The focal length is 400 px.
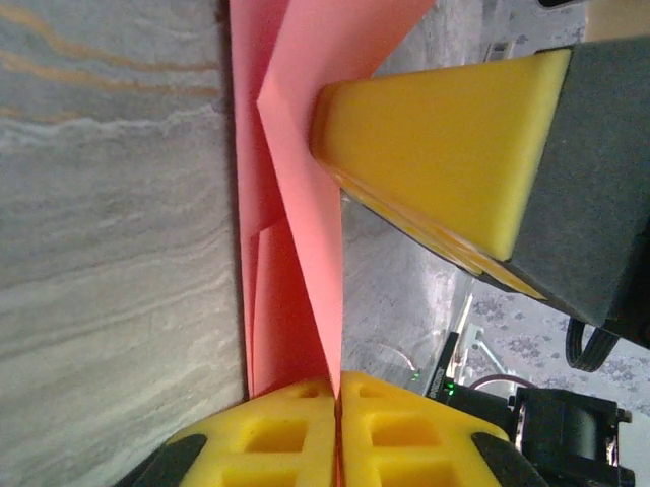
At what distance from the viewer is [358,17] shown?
8.3 centimetres

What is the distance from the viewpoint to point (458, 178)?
0.064 meters

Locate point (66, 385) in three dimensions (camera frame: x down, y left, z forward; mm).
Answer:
(16, 30, 46)

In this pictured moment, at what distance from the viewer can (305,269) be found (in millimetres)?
82

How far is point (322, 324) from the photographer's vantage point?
3.50 inches

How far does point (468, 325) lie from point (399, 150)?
1.829ft

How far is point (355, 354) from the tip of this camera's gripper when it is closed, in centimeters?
5.2

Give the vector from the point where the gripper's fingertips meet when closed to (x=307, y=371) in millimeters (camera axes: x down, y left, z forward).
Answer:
(-6, 7, -1)

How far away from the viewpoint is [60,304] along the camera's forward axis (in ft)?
0.142

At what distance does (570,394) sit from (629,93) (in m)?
0.346

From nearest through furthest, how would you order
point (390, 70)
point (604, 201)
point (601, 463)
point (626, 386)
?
point (604, 201) < point (390, 70) < point (601, 463) < point (626, 386)

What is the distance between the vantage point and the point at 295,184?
75mm

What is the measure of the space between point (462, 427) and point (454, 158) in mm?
44

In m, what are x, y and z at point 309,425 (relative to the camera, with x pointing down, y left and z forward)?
(0.031, 0.004, 0.067)

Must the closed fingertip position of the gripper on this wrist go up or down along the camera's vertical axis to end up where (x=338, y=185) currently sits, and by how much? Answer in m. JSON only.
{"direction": "up", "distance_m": 0.048}

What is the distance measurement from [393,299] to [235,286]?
0.394 feet

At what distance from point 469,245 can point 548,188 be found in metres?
0.015

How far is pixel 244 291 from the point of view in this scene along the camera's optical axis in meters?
0.073

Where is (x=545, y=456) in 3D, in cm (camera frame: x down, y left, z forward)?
(16.4, -16.7, 30.5)

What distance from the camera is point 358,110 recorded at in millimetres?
72

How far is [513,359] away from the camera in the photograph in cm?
65.3

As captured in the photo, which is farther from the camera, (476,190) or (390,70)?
(390,70)

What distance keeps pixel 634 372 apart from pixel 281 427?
2.206 feet

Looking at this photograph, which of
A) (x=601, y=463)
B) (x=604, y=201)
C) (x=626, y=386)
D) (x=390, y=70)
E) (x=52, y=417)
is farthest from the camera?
(x=626, y=386)

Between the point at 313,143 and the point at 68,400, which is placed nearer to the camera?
the point at 68,400

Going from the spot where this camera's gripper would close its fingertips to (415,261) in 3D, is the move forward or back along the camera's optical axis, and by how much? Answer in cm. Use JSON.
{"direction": "forward", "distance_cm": 11.5}

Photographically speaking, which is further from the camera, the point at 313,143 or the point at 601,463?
the point at 601,463
